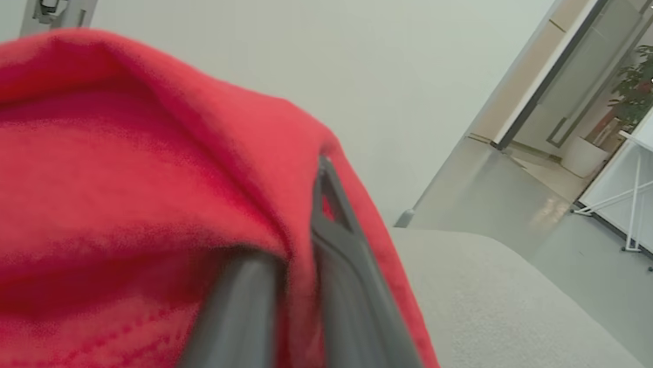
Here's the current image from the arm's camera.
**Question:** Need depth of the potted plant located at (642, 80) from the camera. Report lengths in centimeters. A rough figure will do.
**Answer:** Estimated at 406 centimeters.

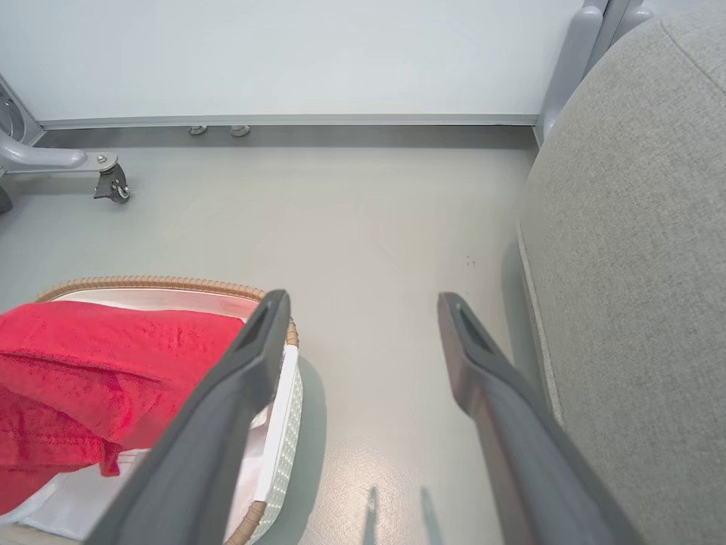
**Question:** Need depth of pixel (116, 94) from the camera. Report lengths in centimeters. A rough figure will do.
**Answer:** Estimated at 63 centimeters.

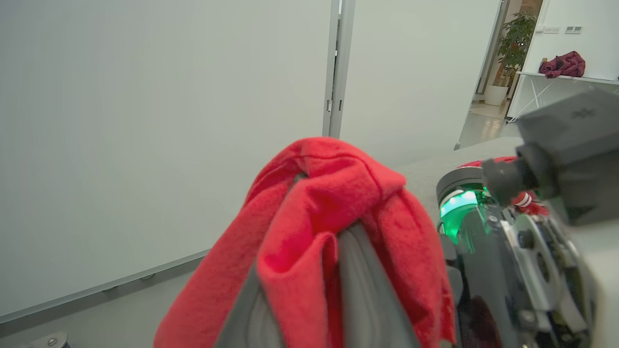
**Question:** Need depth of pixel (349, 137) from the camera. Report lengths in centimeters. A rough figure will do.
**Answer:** Estimated at 87 centimeters.

